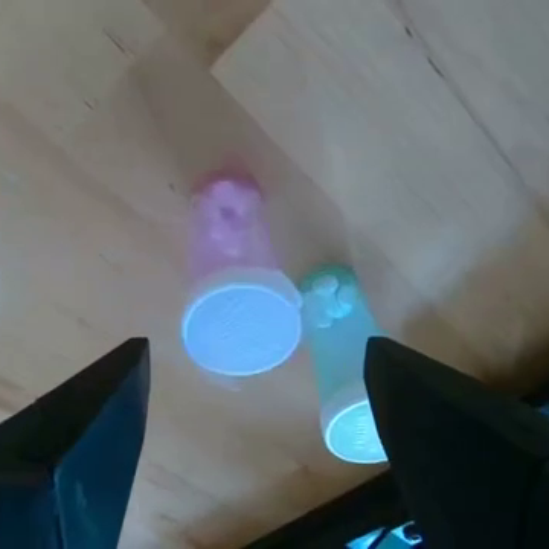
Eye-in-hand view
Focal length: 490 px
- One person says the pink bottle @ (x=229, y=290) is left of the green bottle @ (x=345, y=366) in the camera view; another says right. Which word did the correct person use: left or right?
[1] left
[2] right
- 1
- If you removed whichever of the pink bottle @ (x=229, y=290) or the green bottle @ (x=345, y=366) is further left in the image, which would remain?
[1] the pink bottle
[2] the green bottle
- 2
